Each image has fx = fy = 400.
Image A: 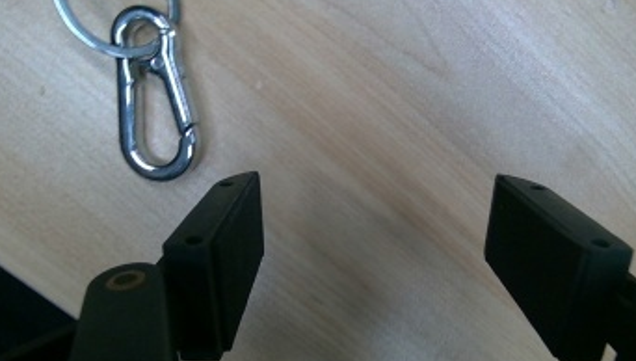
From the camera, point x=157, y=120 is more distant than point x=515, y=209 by 3.6 cm.
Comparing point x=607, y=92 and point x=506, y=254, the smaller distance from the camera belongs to point x=506, y=254.
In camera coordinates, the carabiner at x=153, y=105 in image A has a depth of 12.3 cm.
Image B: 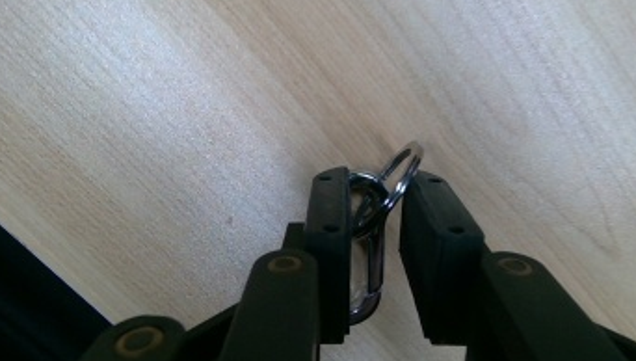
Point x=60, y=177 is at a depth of 12.2 cm.
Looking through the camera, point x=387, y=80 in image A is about 12.1 cm away.
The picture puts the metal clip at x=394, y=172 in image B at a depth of 11.2 cm.
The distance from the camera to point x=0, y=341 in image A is 13.4 cm.
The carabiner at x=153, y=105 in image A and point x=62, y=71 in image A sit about 2.7 cm from each other.
